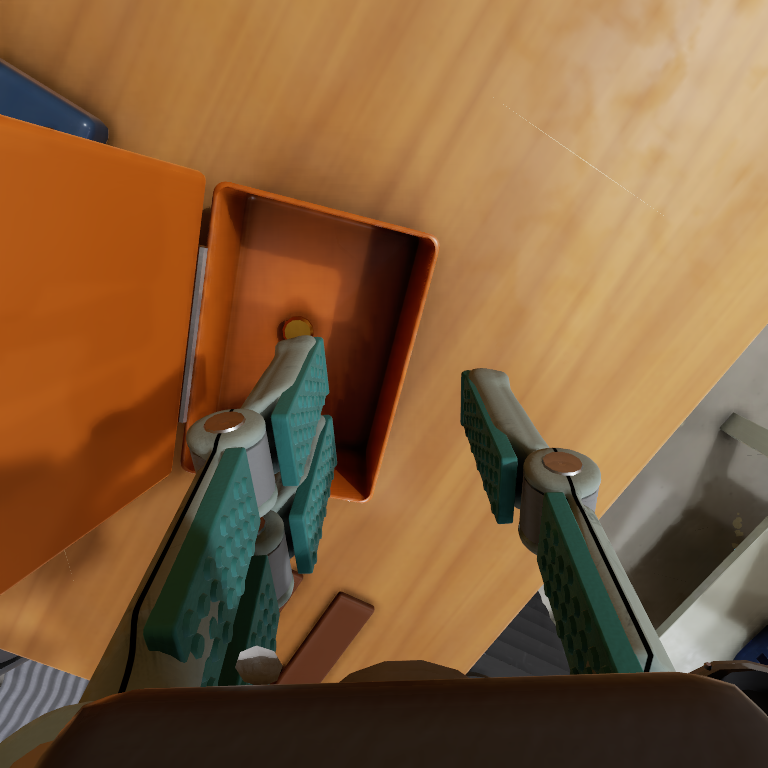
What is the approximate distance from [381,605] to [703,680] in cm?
30.6

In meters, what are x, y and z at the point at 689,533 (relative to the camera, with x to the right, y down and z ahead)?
(0.809, 0.396, 1.265)

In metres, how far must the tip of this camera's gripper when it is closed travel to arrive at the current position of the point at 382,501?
0.153

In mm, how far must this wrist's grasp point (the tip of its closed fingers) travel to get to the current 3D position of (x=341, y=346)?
116

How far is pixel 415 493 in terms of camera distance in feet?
0.900

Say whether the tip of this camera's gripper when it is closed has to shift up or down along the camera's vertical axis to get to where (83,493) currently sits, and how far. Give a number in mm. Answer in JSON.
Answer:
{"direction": "down", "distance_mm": 22}

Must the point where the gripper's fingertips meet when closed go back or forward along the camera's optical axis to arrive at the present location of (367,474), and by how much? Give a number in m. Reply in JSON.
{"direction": "forward", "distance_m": 0.101}

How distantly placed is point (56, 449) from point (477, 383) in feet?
0.394

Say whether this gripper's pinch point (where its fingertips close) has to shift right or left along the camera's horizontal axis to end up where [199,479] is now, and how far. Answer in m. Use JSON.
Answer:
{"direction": "left", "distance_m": 0.034}

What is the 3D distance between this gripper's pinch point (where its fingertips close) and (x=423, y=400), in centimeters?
12.5

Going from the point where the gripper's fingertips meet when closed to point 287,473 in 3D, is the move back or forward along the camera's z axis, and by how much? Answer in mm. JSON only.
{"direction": "back", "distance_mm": 30}

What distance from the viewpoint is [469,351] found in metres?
0.248

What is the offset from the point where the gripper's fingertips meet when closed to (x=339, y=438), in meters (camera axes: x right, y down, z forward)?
(-0.028, 0.017, 0.126)

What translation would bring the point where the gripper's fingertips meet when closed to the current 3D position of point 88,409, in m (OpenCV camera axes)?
(-0.092, -0.005, 0.011)

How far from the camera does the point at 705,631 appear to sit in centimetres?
108.5

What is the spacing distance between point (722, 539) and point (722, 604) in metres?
0.276

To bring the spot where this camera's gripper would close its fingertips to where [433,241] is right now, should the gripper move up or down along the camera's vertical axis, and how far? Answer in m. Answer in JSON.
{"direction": "up", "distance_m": 0.066}

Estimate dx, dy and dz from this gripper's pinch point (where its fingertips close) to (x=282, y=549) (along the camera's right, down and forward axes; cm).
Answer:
(-2.6, 2.4, -2.8)

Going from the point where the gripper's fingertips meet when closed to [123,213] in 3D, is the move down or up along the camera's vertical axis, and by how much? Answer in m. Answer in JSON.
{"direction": "up", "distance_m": 0.060}

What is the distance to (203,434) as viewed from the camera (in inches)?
3.52
